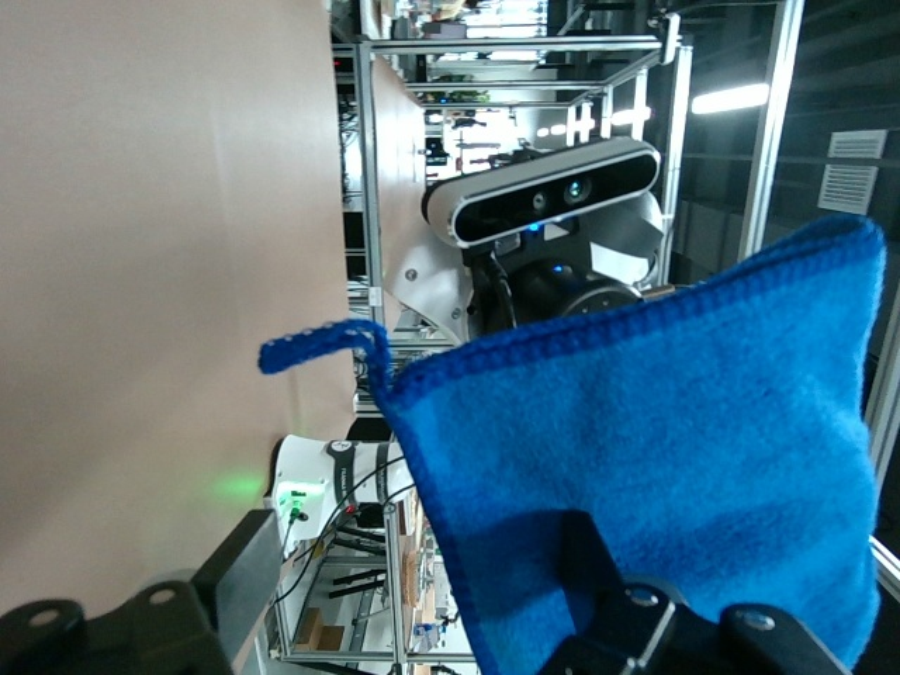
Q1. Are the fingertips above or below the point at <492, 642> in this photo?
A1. Above.

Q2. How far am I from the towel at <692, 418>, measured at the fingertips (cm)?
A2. Roughly 8.7 cm.

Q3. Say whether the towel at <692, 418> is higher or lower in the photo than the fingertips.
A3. Higher.

